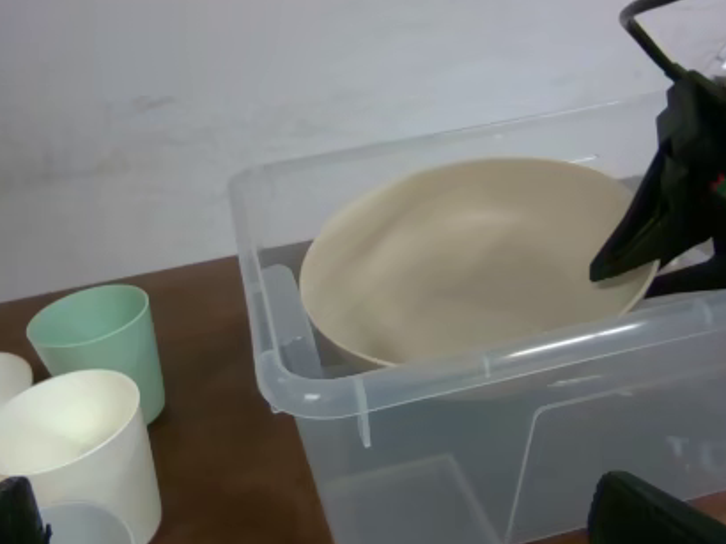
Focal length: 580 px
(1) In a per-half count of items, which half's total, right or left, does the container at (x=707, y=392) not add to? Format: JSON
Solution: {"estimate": "left"}
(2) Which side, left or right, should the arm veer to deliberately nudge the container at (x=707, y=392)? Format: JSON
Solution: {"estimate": "right"}
